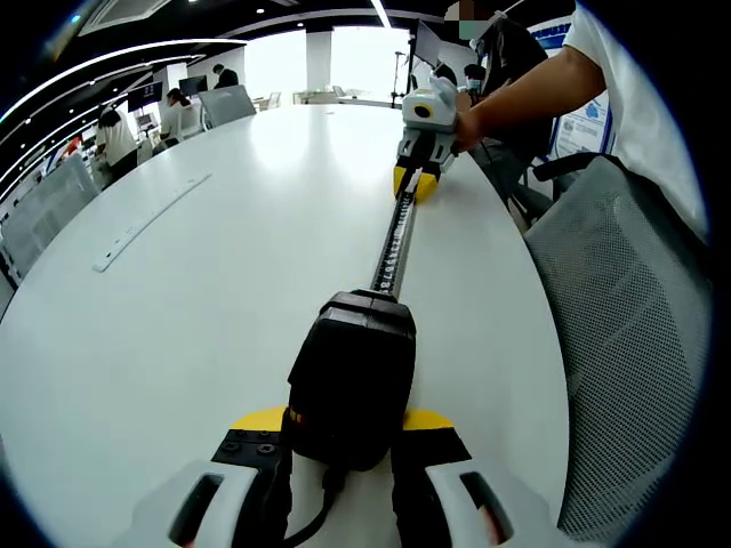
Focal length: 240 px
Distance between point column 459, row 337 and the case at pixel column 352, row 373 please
approximately 13.6 cm
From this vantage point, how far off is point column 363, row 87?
approximately 359.5 cm
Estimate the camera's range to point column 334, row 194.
approximately 32.6 cm
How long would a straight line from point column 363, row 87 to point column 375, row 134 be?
approximately 465.0 cm
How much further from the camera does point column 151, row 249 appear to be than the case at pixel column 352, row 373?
approximately 16.0 cm
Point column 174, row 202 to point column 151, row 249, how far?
approximately 13.9 cm
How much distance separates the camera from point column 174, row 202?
approximately 32.4 cm
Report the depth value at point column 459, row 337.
approximately 18.2 cm
